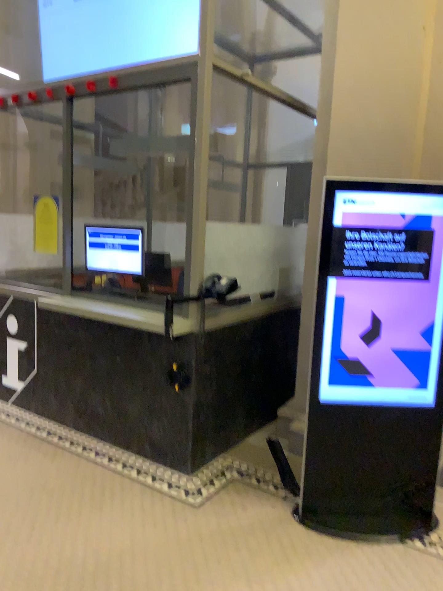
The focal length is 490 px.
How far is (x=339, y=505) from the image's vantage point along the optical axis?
8.54 feet

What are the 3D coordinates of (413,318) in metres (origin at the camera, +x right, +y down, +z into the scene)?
(1.02, 0.16, 2.59)

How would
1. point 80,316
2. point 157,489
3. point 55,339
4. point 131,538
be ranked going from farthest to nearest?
point 55,339 → point 80,316 → point 157,489 → point 131,538

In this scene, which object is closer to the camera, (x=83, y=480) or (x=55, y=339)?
(x=83, y=480)

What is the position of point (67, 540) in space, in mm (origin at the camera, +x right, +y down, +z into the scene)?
(-751, 1227, 2396)

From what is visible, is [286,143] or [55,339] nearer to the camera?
[55,339]

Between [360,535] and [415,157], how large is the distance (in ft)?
7.06

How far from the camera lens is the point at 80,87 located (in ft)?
10.9

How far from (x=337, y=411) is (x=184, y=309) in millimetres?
1022

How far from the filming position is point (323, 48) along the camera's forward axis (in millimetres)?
3076

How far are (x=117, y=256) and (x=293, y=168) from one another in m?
1.60

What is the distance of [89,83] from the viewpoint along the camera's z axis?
10.8ft

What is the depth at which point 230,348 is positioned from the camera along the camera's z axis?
3.30 meters

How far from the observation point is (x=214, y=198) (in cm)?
382

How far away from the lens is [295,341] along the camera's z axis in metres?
3.69

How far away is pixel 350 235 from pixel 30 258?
3215mm

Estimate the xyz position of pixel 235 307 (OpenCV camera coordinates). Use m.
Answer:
(0.10, 0.12, 3.24)

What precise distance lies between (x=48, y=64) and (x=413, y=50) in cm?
294

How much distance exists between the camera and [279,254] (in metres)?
3.97

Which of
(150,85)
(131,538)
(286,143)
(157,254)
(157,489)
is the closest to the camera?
(131,538)

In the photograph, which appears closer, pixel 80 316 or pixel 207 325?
pixel 207 325

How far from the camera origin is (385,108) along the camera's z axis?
2979 mm

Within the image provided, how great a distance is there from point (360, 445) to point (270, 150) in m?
2.41
